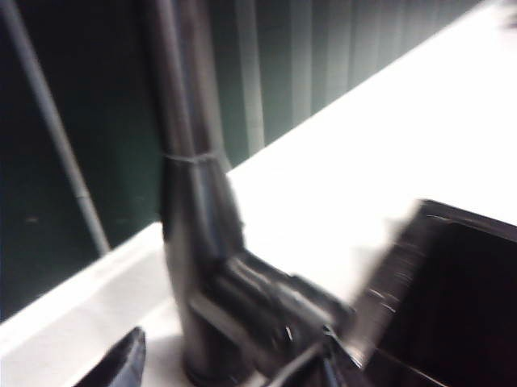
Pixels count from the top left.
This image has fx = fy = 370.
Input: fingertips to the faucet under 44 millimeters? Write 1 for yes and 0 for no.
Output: 0
